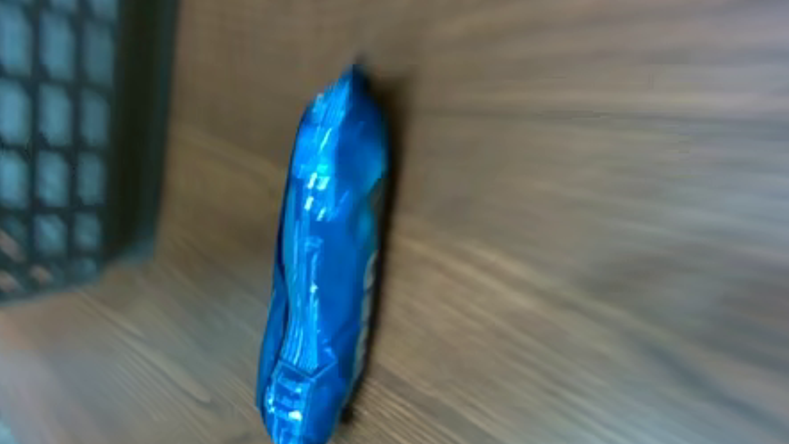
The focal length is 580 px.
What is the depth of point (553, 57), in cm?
21.1
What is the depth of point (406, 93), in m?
0.256
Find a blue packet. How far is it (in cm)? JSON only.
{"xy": [316, 339], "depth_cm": 25.8}
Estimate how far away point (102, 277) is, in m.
0.472
